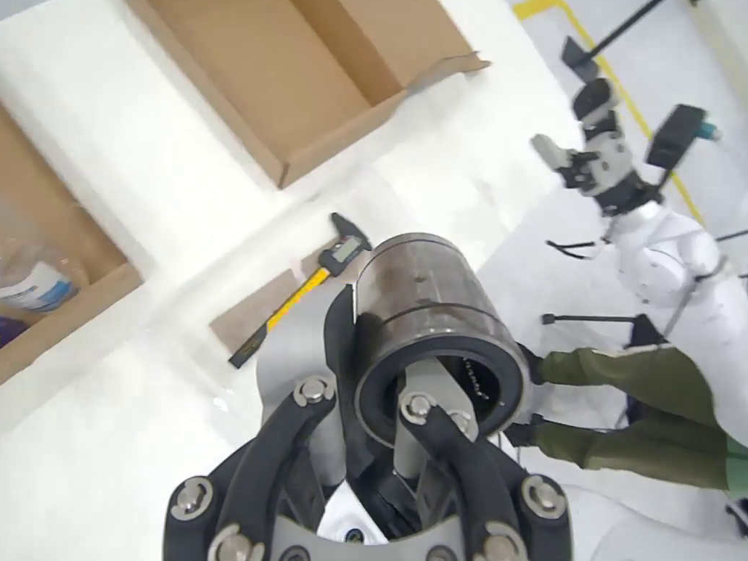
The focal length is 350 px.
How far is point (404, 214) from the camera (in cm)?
51.4
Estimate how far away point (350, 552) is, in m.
0.061
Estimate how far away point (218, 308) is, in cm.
39.6
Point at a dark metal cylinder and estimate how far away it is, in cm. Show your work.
Location: (422, 302)
Endpoints: (357, 344), (507, 328)
Size in the image = √((507 - 357)² + (344 - 328)²) = 151 px
True size ≈ 4.9 cm
Depth = focal length · true size / size in the image = 350 · 4.9 / 151 = 11.4 cm
